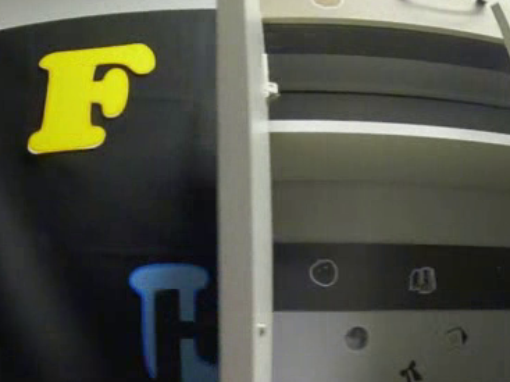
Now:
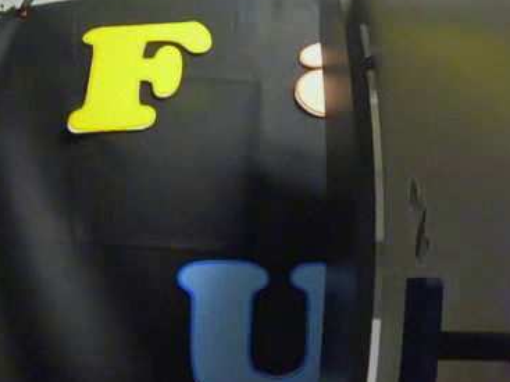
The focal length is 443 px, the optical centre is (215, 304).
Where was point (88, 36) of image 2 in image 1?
[44, 61]
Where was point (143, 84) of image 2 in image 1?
[94, 105]
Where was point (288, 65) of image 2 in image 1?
hidden
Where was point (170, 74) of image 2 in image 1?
[117, 95]
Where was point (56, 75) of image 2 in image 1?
[17, 99]
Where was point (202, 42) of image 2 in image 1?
[146, 63]
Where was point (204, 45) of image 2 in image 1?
[149, 66]
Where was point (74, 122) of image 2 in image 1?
[33, 144]
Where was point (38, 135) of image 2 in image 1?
[2, 156]
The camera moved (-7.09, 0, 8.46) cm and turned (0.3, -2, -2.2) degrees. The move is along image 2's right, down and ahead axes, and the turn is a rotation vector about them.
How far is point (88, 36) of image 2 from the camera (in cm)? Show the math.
Same point in image 1: (44, 61)
Lens distortion: too large to triangulate
Depth ≈ 79.9 cm
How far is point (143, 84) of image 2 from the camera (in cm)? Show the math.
Same point in image 1: (94, 105)
Lens distortion: too large to triangulate
Depth ≈ 80.3 cm
